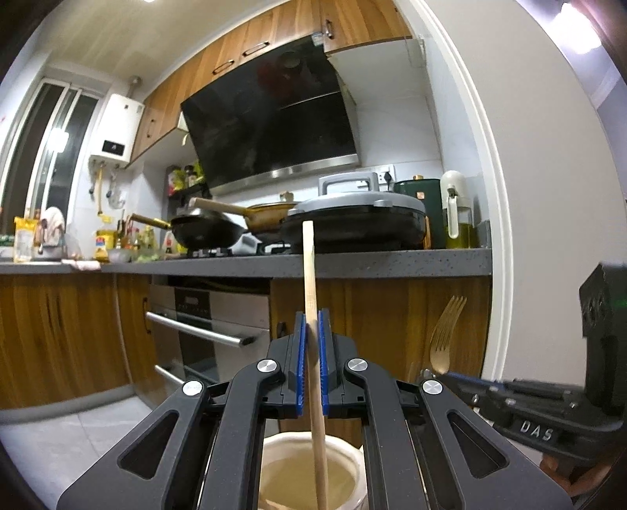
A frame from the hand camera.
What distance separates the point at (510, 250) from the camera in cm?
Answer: about 23.2 cm
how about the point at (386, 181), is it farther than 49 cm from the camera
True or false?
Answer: true
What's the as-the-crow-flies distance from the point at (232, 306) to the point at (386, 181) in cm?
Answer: about 76.3 cm
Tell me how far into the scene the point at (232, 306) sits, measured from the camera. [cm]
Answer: about 56.3 cm
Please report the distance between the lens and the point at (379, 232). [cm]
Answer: about 39.4 cm
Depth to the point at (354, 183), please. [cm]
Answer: about 51.2 cm
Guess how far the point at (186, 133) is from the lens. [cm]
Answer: about 111.4 cm
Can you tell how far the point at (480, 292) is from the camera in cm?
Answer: about 33.2 cm
